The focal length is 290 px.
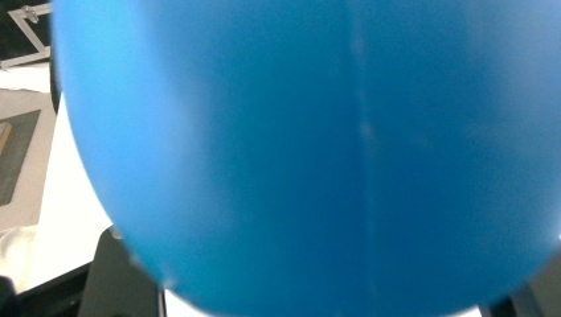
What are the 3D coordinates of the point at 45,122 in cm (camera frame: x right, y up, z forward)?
(-111.9, 17.2, 136.2)

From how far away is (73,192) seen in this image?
0.706ft

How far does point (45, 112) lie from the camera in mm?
1411

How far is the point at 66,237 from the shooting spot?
190mm

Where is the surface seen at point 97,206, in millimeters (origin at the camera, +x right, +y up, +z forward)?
(-131, -35, 204)

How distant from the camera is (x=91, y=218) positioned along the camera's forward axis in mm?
198

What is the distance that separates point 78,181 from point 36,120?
1.550 metres

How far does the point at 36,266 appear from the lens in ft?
0.586

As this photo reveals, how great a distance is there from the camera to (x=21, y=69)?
1.545 meters

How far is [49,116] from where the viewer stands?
54.55 inches

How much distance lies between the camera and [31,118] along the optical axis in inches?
54.90

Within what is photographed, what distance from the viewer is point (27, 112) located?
4.685 ft

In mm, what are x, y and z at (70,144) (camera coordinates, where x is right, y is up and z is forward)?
(-185, 12, 252)
